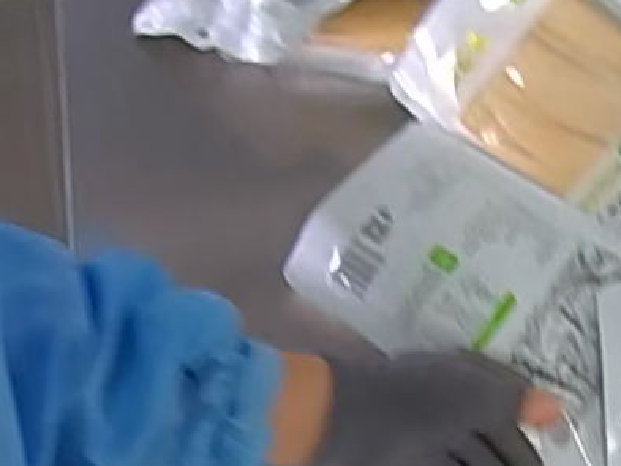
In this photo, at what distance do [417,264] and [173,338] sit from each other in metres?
0.21

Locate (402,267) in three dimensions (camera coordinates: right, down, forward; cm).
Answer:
(5.6, 2.1, 56.0)

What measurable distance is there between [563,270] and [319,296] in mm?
153

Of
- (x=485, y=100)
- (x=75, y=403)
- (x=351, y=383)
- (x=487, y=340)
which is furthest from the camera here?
(x=485, y=100)

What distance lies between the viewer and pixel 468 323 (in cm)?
54.9

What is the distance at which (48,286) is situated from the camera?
0.41m

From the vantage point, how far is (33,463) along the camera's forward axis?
1.231ft

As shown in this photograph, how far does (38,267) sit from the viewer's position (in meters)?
0.41

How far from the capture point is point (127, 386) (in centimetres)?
39.0

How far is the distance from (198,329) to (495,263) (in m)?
0.23

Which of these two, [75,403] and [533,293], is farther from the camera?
[533,293]

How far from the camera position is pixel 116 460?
397 millimetres

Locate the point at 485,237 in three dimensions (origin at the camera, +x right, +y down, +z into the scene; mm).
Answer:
(110, 3, 568)

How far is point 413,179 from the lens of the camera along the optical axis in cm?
59.3

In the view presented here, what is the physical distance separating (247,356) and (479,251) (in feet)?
0.66

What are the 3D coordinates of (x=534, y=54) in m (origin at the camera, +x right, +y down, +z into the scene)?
(0.147, -0.117, 0.597)

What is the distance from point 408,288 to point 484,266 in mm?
49

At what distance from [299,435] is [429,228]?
17.9 cm

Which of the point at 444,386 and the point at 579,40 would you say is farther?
the point at 579,40

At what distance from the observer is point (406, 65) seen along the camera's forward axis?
25.36 inches

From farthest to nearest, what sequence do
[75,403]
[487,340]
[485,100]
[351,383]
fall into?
[485,100], [487,340], [351,383], [75,403]

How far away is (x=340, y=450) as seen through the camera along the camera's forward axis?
17.84 inches

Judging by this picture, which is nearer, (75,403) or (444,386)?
(75,403)
